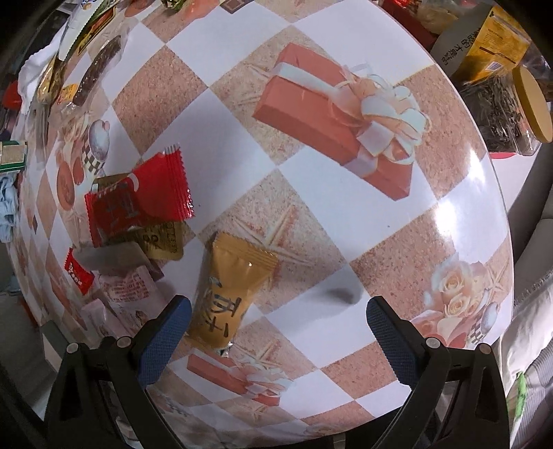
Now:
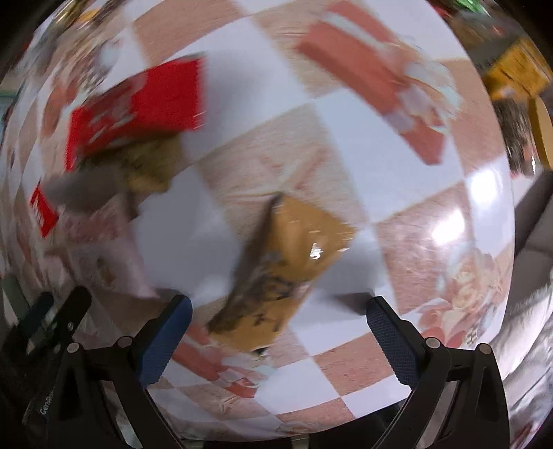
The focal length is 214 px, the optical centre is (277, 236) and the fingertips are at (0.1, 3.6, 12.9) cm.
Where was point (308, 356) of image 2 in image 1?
[317, 368]
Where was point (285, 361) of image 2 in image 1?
[298, 374]
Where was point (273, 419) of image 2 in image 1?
[299, 423]
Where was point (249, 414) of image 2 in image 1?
[278, 420]
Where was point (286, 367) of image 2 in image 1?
[300, 378]
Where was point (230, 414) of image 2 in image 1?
[262, 421]
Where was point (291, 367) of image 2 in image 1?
[304, 378]
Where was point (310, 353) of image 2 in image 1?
[318, 366]
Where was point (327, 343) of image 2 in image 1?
[330, 357]
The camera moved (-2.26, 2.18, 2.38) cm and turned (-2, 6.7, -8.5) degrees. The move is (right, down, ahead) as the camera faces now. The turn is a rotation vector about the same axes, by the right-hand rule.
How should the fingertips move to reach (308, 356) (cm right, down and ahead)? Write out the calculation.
In image 1: (317, 368)
Lens distortion: large, but it has little effect on this depth
With the camera's turn undone = (317, 368) rotated by (2, -6.7, 8.5) degrees = (272, 359)
Disparity in x = 272 - 308 = -36 px
Pixels from centre = 272 - 277 = -5 px
Depth = (focal length * move right - pixels from centre * move ahead) / disparity = (214 * (-2.26) - (-5) * 2.38) / (-36) = (-483.64 - (-11.9)) / (-36) = -471.74 / (-36) = 13.1 cm
Right of the camera ≈ 2.2 cm
Down from the camera ≈ 8.4 cm
Offset = (right, down, depth) - fingertips = (2.2, 8.4, 13.1) - (0.1, 3.6, 12.9) = (2.1, 4.8, 0.2) cm
If I closed now, would that point be between the fingertips? no
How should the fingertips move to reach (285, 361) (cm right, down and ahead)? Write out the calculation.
In image 1: (298, 374)
Lens distortion: large, but it has little effect on this depth
With the camera's turn undone = (298, 374) rotated by (2, -6.7, 8.5) degrees = (253, 363)
Disparity in x = 253 - 285 = -32 px
Pixels from centre = 253 - 277 = -24 px
Depth = (focal length * move right - pixels from centre * move ahead) / disparity = (214 * (-2.26) - (-24) * 2.38) / (-32) = (-483.64 - (-57.12)) / (-32) = -426.52 / (-32) = 13.3 cm
Right of the camera ≈ 0.6 cm
Down from the camera ≈ 8.9 cm
Offset = (right, down, depth) - fingertips = (0.6, 8.9, 13.3) - (0.1, 3.6, 12.9) = (0.5, 5.3, 0.4) cm
If I closed now, would that point be between the fingertips? no
